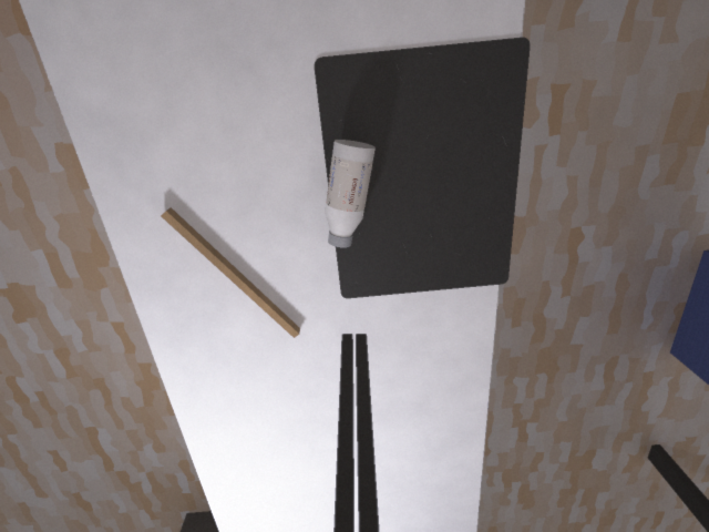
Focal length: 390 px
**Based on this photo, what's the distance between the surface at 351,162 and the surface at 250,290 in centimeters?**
22.6

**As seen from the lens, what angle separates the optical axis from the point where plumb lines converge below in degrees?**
26

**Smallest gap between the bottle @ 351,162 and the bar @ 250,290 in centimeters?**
12.9

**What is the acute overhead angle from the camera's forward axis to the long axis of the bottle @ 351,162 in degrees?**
13

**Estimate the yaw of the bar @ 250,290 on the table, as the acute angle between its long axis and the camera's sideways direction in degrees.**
51

